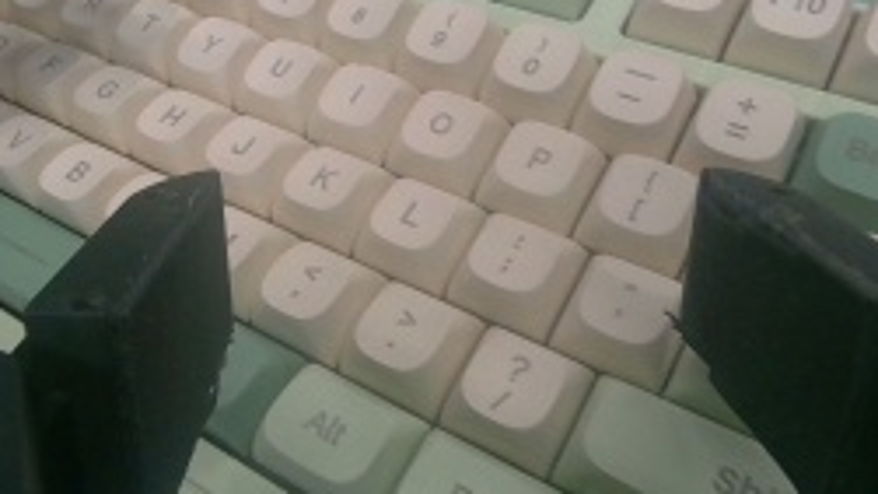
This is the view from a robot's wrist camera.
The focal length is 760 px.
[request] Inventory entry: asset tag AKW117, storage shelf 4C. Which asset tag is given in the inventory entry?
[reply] The asset tag given in the inventory entry is AKW117.
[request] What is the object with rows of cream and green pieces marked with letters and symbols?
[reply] A computer keyboard
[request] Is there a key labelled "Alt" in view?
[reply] Yes, a key labelled "Alt" is in view.
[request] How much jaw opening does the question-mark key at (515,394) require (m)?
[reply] Probably around 0.017 m.
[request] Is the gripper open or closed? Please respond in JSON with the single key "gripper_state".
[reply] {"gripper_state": "open"}
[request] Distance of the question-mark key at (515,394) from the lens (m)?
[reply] Looks like 0.108 m.
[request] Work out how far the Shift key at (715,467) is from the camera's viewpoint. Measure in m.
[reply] I'd say 0.099 m.
